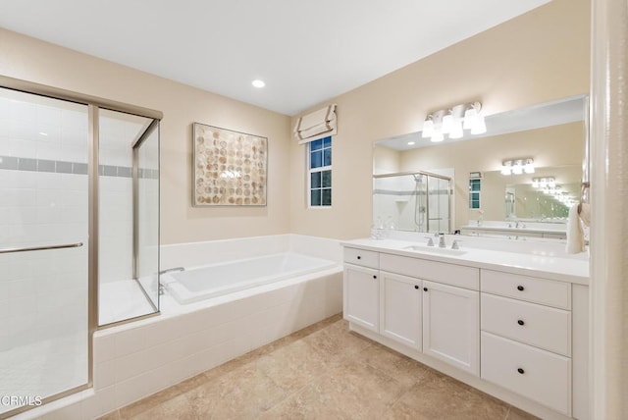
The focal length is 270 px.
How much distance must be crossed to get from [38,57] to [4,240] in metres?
1.47

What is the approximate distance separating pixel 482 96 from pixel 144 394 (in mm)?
3203

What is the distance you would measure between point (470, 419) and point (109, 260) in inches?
113

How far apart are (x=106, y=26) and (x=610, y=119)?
2.88 meters

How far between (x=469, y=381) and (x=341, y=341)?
965 mm

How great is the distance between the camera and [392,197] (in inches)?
110

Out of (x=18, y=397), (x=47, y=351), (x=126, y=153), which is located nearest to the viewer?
(x=18, y=397)

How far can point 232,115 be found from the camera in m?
3.33

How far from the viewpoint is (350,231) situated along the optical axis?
3193 millimetres

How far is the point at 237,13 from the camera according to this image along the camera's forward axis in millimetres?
1928

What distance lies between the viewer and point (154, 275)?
7.11 ft

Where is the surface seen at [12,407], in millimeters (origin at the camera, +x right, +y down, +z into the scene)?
(-1619, 1061, 1466)

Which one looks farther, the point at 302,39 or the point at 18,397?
the point at 302,39

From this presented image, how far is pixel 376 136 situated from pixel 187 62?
6.45 ft

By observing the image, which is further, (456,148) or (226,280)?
(226,280)

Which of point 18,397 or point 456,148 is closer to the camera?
point 18,397

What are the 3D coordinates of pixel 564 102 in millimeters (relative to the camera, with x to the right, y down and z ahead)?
(1679, -720, 1830)

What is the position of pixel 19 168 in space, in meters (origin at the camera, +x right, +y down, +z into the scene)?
(-2.30, -0.32, 2.13)

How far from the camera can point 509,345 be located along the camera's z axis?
1588 millimetres

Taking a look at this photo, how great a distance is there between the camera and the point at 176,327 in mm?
1870

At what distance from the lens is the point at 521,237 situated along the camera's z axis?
2.01 m

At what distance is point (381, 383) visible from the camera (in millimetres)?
1867

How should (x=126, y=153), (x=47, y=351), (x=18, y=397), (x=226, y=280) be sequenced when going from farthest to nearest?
(x=226, y=280) > (x=126, y=153) > (x=47, y=351) > (x=18, y=397)
